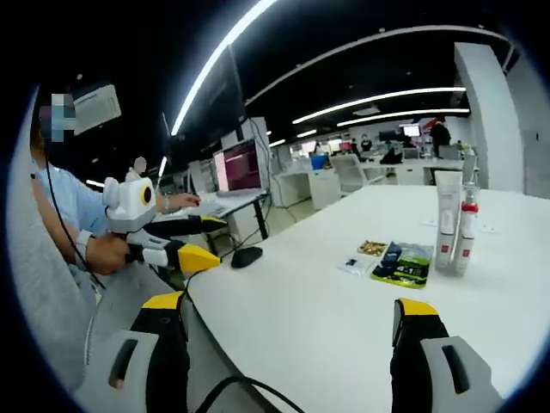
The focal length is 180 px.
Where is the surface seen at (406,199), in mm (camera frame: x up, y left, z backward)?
(77, -543, -702)

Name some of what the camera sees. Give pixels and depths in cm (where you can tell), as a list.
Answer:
- screen [238, 166]: 78.6 cm
- tall white tube [448, 219]
- red cap [470, 207]

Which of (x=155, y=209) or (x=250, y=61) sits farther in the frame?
(x=250, y=61)

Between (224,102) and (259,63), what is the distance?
2627 mm

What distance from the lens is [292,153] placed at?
539.7cm

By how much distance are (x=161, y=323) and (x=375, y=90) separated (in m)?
5.35

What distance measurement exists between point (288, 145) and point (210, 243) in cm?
455.7

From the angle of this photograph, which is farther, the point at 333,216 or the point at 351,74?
the point at 351,74

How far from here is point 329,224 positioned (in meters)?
0.62

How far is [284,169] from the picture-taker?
12.680 ft

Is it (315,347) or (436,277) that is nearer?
(315,347)

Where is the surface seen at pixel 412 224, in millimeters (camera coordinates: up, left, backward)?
(-27, -386, -467)

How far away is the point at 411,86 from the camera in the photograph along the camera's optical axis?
2914 mm

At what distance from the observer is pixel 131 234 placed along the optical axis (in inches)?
6.60

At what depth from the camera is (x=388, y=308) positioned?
229mm

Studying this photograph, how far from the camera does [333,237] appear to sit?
0.52m

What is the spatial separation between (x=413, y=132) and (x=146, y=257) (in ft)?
18.13

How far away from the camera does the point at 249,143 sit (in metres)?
0.71
